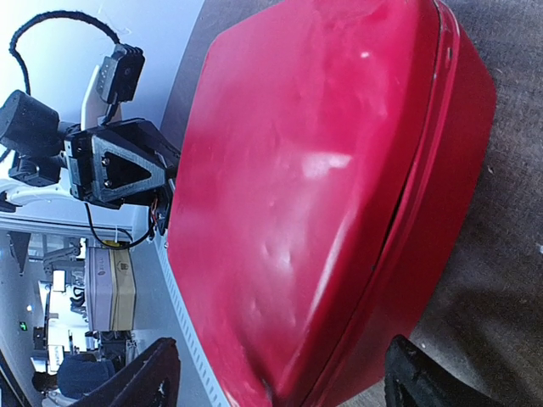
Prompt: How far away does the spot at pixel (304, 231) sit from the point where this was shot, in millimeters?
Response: Depth: 84 millimeters.

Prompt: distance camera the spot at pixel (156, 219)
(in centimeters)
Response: It's roughly 46.7 centimeters from the lens.

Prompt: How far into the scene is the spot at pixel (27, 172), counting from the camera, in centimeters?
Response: It's 26.2 centimeters away.

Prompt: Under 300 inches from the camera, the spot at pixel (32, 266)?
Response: Yes

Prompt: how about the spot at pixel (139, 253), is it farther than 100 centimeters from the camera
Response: No

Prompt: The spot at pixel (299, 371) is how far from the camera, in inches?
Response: 3.2 inches from the camera.

